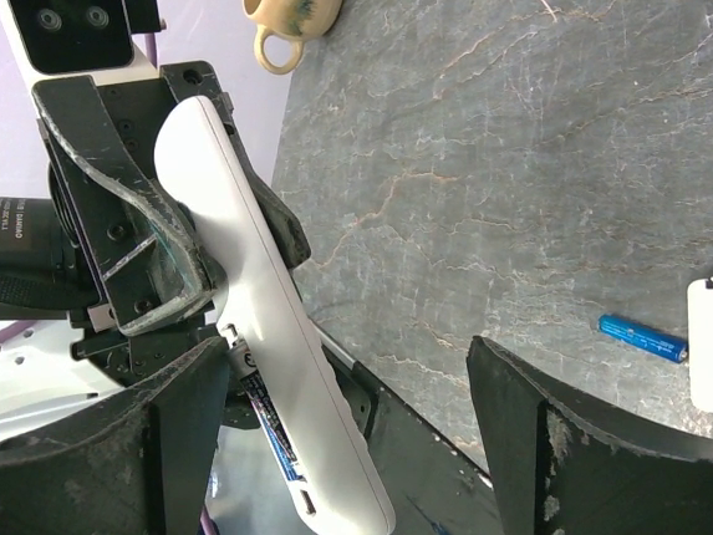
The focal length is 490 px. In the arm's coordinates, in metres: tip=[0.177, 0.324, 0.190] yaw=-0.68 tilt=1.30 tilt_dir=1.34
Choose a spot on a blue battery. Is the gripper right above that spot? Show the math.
Blue battery: pixel (671, 347)
Going straight down, the gripper lands at: (347, 348)
Gap right in the image ≈ 0.017 m
Gap up in the image ≈ 0.002 m
Image right, in the arm's axes = (cos(yaw), sin(yaw)) = (cos(-0.68), sin(-0.68)) = (0.778, -0.629)
Image up, in the arm's axes = (-sin(yaw), cos(yaw)) = (0.629, 0.778)
Move = gap right × image right + gap up × image up = 0.017 × (0.778, -0.629) + 0.002 × (0.629, 0.778) = (0.014, -0.009) m
Target = tip + move = (0.177, 0.324) + (0.014, -0.009) = (0.191, 0.315) m
Distance to move = √(0.014² + (-0.009)²) = 0.017 m
Lined up (within 0.02 m)? 0.017 < 0.02, so yes
